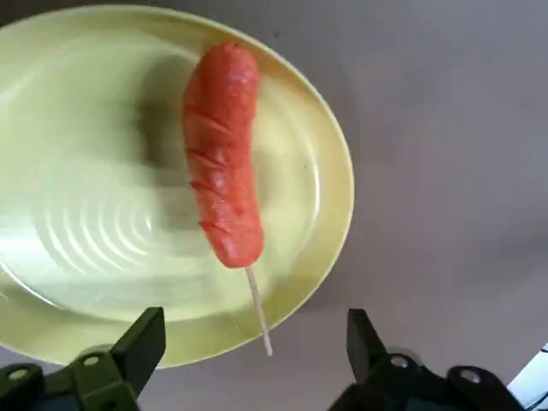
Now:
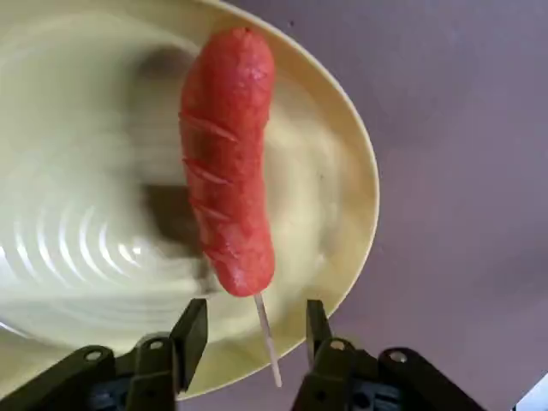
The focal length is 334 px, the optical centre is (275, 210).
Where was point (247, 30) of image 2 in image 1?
[236, 45]
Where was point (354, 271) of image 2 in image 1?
[334, 250]
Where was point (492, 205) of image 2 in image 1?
[463, 196]
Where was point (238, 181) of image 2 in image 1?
[230, 166]
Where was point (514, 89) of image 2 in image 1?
[473, 92]
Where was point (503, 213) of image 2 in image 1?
[473, 204]
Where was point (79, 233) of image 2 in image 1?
[97, 213]
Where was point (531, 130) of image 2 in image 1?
[492, 128]
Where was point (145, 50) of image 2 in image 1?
[154, 60]
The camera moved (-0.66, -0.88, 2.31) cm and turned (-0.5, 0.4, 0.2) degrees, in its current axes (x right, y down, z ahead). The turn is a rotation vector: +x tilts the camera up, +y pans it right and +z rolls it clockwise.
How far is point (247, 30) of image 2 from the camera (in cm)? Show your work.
Same point in image 1: (236, 45)
Lens distortion: small
With the camera's turn undone = (236, 45) rotated by (0.5, -0.4, -0.2) degrees = (233, 41)
Parallax in x = 233 - 247 = -14 px
Pixels from centre = 233 - 275 = -42 px
Depth = (focal length * move right - pixels from centre * move ahead) / parallax = (334 * (-0.66) - (-42) * 2.31) / (-14) = (-220.44 - (-97.02)) / (-14) = -123.42 / (-14) = 8.8 cm
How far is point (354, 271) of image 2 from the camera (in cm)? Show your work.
Same point in image 1: (334, 250)
Lens distortion: small
With the camera's turn undone = (334, 250) rotated by (0.5, -0.4, -0.2) degrees = (332, 247)
Parallax in y = 247 - 271 = -24 px
Pixels from centre = 247 - 210 = 37 px
Depth = (focal length * move down - pixels from centre * move ahead) / parallax = (334 * (-0.88) - 37 * 2.31) / (-24) = (-293.92 - 85.47) / (-24) = -379.39 / (-24) = 15.8 cm
